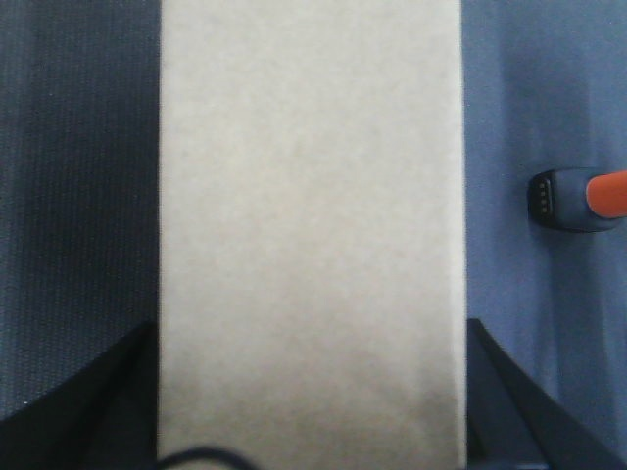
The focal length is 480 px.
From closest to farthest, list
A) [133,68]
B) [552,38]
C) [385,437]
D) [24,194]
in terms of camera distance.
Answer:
[385,437] < [24,194] < [133,68] < [552,38]

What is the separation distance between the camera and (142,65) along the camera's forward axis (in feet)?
0.786

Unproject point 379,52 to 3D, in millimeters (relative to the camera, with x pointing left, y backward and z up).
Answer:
(-13, -80, 27)

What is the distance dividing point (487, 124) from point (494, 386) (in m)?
0.307

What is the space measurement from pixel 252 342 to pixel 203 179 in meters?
0.027

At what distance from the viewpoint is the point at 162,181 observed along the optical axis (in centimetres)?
8.0

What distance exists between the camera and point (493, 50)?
14.30 inches

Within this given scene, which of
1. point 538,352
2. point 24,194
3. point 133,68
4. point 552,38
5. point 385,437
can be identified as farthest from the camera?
point 552,38

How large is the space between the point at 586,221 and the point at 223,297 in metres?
0.352

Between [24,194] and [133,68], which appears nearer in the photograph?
[24,194]

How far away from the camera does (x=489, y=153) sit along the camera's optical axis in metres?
0.350

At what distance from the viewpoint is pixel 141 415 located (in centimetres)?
8.4

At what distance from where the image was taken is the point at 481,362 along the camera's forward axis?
0.279ft

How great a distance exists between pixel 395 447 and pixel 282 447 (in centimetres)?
1.7

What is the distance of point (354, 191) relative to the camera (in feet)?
0.258

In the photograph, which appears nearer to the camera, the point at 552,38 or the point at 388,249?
the point at 388,249

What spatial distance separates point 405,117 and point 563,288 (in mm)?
360

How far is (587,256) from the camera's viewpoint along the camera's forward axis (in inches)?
15.39

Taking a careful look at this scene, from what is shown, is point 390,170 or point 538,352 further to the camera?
point 538,352

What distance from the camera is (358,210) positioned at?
0.257 ft

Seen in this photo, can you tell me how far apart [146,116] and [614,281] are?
1.284ft

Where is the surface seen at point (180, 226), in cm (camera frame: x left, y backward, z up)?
(2.0, -8.0, -0.2)

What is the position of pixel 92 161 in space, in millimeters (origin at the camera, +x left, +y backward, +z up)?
(95, -225, 25)
